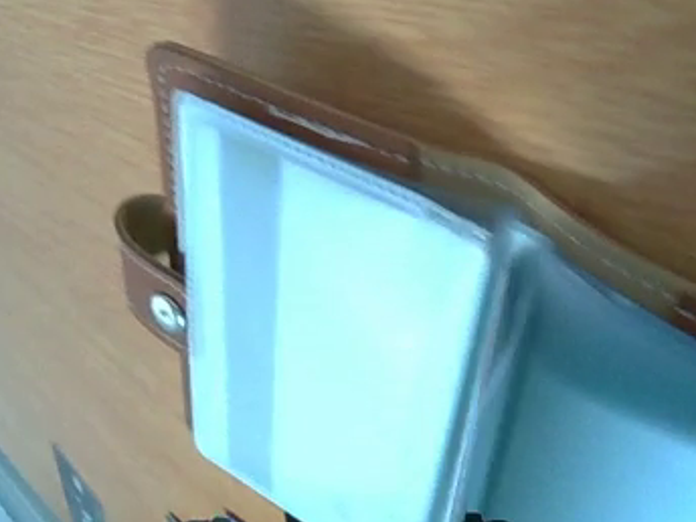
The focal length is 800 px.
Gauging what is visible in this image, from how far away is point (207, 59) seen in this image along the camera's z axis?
0.156 m

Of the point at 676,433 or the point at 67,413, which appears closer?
the point at 676,433

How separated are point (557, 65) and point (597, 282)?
2.7cm

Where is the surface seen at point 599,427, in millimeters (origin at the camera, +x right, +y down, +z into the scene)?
(34, 22, 106)

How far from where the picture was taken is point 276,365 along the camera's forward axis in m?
0.152

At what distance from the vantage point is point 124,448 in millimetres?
322

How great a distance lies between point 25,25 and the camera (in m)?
0.225

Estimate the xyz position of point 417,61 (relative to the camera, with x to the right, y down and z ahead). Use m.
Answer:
(0.010, -0.029, 0.117)

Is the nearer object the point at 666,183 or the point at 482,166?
the point at 666,183

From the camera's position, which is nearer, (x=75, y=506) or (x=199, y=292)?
(x=199, y=292)

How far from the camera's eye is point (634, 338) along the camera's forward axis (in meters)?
0.096

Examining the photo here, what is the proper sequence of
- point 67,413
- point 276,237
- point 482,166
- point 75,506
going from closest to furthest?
point 482,166
point 276,237
point 67,413
point 75,506

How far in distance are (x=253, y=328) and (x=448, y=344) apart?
45 mm

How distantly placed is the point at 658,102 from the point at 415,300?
0.045 m

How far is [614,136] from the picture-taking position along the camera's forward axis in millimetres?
98

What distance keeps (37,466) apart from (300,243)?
422 mm

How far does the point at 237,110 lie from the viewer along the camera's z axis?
0.130 metres

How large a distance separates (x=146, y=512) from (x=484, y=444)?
0.824 ft

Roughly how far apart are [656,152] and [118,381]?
0.787ft

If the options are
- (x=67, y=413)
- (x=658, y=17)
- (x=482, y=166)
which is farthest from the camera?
(x=67, y=413)

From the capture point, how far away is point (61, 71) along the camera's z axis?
21.8 cm

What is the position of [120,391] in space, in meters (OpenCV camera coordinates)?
(-0.085, 0.049, 0.295)

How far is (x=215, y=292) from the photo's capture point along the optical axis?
15.3 cm
